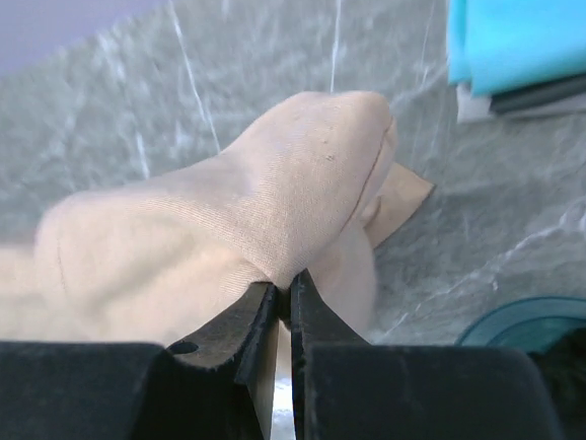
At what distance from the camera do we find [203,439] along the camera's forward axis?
48mm

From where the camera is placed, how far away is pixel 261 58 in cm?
46.9

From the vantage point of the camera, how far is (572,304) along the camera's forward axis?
0.878 ft

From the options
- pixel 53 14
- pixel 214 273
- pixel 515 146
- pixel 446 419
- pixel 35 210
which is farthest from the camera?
pixel 35 210

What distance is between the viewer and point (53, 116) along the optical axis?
58.7 cm

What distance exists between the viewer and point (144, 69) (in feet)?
1.746

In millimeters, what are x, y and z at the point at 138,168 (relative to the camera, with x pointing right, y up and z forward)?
(-201, 66, 520)

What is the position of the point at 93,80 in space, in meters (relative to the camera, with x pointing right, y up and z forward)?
(-0.280, 0.196, 0.564)

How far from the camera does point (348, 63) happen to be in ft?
1.410

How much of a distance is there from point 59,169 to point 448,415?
650 millimetres

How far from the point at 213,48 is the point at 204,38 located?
2.1 cm

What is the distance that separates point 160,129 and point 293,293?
1.487 ft

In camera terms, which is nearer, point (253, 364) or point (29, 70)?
point (253, 364)

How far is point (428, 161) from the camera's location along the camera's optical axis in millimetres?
390

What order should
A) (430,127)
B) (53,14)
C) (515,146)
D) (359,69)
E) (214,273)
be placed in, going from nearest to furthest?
(214,273)
(515,146)
(430,127)
(359,69)
(53,14)

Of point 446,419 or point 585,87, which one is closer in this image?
point 446,419

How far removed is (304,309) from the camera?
3.88 inches

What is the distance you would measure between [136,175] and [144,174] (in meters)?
0.013

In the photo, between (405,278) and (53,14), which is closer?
(405,278)

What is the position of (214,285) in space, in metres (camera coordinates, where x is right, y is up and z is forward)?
(-0.030, -0.025, 0.153)

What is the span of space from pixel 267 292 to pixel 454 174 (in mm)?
319

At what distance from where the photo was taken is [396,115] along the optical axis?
40.7 cm

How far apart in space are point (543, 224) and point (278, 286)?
321 millimetres
